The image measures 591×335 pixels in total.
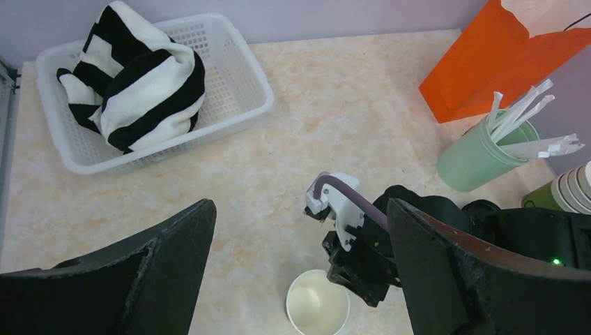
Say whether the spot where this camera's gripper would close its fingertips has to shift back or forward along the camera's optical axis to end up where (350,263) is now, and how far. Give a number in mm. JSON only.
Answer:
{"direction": "forward", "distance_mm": 168}

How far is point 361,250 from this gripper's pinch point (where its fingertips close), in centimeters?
18.8

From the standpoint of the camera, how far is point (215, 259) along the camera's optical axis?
20.31 inches

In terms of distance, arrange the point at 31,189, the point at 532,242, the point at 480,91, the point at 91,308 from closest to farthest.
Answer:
the point at 91,308
the point at 532,242
the point at 31,189
the point at 480,91

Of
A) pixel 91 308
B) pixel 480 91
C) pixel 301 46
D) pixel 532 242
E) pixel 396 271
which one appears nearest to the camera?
pixel 91 308

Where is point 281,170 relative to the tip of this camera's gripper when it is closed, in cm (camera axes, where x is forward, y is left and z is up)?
(45.7, 3.7, 1.3)

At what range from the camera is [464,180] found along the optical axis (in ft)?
2.015

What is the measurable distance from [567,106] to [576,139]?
356mm

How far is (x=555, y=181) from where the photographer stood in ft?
1.882

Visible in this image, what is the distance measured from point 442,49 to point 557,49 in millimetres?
316

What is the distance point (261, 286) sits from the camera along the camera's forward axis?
50.9cm

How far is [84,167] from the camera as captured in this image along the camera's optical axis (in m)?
0.443

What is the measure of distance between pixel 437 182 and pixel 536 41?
0.303 meters

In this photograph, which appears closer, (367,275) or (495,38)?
(367,275)

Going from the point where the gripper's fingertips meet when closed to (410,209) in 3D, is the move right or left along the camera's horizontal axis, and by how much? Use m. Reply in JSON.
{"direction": "right", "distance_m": 0.046}

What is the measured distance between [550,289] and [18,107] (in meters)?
0.813

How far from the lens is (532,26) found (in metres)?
0.489

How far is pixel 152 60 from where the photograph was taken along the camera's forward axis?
497 mm

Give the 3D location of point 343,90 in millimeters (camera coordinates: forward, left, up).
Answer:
(720, -102, 184)

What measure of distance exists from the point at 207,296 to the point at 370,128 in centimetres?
47.3

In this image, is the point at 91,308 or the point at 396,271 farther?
the point at 396,271

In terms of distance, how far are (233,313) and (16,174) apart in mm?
453

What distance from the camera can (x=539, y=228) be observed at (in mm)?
222

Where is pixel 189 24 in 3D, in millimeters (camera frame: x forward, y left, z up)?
(604, 225, 290)

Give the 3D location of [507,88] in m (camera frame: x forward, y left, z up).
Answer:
(0.650, -0.450, 0.173)

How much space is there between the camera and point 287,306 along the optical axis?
461mm
